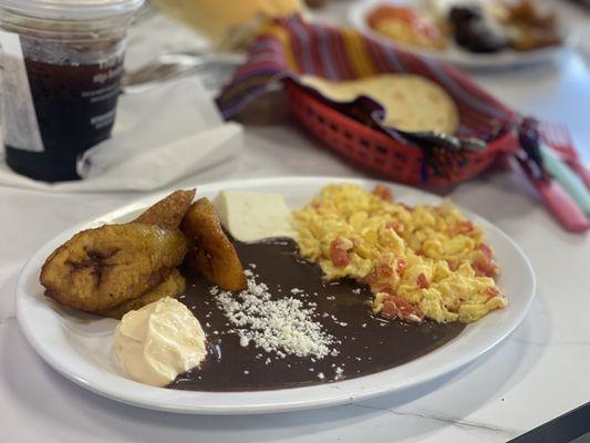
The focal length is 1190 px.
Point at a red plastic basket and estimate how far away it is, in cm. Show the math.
Position in the image: (383, 145)
Edge pixels: (297, 119), (480, 172)
Span in the image = √((480 - 297)² + (172 - 119)²) = 191 px
Actual span ≈ 14.9 cm
Depth = focal length · actual span / span in the image = 1190 · 14.9 / 191 = 92.8 cm
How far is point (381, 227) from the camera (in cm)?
78.7
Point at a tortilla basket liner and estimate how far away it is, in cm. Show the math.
Position in the image: (365, 113)
Edge pixels: (248, 58), (516, 151)
Span in the image = √((516 - 248)² + (151 - 58)²) = 284 px
Actual span ≈ 23.3 cm
Depth = focal length · actual span / span in the image = 1190 · 23.3 / 284 = 97.6 cm
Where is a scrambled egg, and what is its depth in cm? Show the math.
Position in the image: (402, 253)
Edge pixels: (296, 210), (506, 301)
Span in the image = √((506 - 296)² + (301 - 210)²) = 229 px
Actual span ≈ 15.0 cm
Depth = focal length · actual span / span in the image = 1190 · 15.0 / 229 = 77.9 cm
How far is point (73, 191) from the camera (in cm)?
86.7
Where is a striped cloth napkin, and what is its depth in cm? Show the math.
Position in the image: (352, 62)
Edge pixels: (250, 53), (516, 115)
Span in the image = √((516 - 250)² + (115 - 53)²) = 273 px
Actual span ≈ 24.0 cm
Depth = focal length · actual span / span in the image = 1190 · 24.0 / 273 = 104.6 cm
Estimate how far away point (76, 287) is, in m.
0.706
